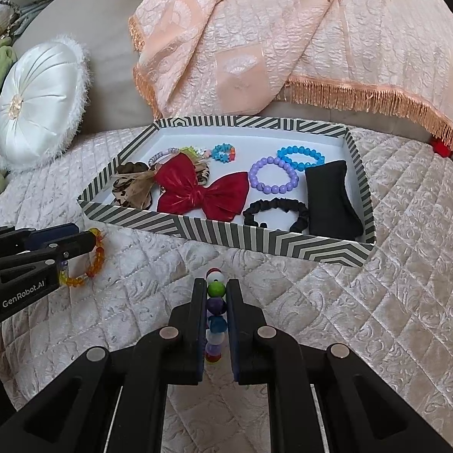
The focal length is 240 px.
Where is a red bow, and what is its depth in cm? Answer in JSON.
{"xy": [222, 199], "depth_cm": 24.8}
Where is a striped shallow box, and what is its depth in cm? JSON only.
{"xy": [348, 253], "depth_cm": 17.6}
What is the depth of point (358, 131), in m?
0.358
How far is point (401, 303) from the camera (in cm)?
15.2
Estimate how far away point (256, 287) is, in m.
0.194
